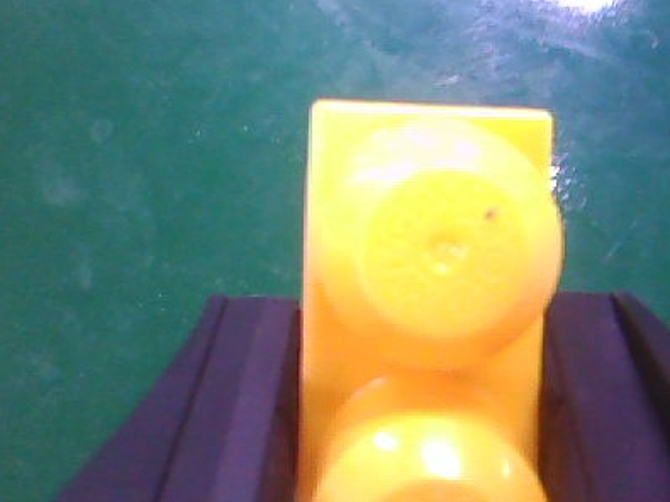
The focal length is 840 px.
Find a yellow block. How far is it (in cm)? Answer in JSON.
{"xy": [431, 216], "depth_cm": 9.2}
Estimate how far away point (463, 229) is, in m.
0.092
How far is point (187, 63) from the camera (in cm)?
30.9
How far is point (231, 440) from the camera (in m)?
0.085
